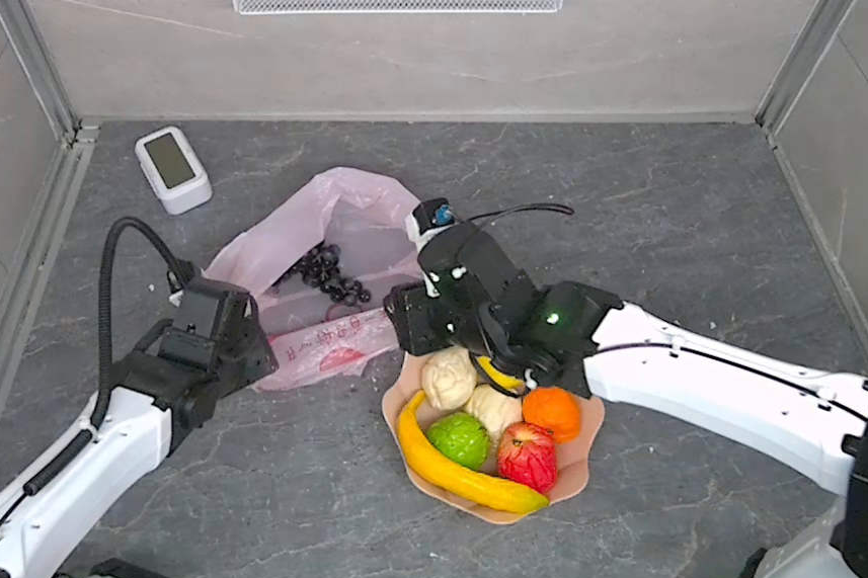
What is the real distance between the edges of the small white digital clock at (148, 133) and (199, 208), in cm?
15.2
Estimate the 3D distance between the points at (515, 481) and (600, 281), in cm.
34.5
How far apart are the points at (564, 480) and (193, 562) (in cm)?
41.6
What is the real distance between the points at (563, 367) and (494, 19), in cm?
66.8
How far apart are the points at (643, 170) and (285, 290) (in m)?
0.595
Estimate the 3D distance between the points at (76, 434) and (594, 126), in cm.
93.7
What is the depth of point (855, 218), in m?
1.092
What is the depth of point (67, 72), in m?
1.188
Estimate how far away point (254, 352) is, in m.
0.784
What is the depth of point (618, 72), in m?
1.196
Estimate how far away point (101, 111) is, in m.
1.249
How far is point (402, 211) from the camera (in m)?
0.979
